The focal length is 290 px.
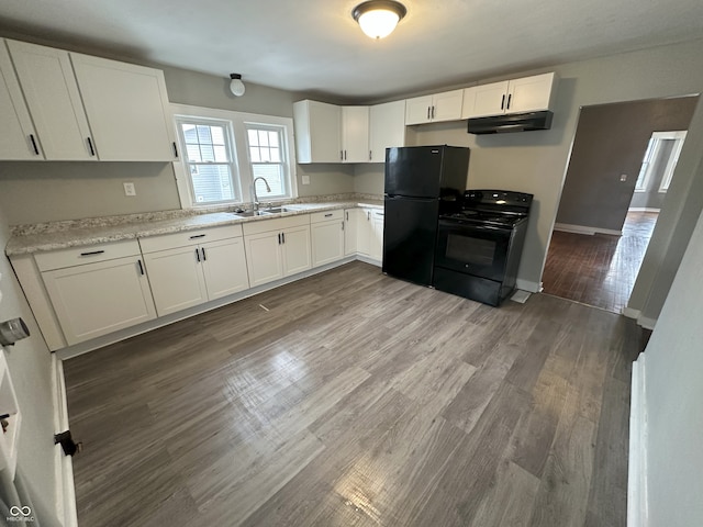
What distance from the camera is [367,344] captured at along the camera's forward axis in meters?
2.42

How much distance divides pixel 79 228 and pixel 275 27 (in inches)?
91.6

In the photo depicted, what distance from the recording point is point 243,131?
11.1 feet

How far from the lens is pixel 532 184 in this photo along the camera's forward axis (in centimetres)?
314

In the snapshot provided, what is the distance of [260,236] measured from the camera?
126 inches

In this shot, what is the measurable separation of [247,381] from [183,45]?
266cm

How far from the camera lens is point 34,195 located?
2295mm

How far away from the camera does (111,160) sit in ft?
7.80

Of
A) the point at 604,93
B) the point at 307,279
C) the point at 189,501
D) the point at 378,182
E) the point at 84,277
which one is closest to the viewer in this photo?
the point at 189,501

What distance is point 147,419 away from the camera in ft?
5.66

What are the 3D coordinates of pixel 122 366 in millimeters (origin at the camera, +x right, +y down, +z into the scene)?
(-1741, 781, 2180)

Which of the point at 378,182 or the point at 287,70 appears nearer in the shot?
the point at 287,70

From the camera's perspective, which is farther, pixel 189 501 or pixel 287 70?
pixel 287 70

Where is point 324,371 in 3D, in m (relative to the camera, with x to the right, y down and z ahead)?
(-0.20, 0.80, 2.11)

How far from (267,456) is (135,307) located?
1.81 meters

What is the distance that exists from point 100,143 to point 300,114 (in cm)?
221

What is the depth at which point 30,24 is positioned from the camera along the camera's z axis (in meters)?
1.92

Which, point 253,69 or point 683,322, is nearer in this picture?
point 683,322

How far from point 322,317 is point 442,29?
8.29 ft

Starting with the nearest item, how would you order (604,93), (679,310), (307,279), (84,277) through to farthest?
(679,310), (84,277), (604,93), (307,279)

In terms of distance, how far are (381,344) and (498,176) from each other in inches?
95.3

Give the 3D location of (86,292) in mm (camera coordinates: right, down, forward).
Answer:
(-2038, 224, 2203)

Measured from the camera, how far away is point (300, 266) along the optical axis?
12.0ft
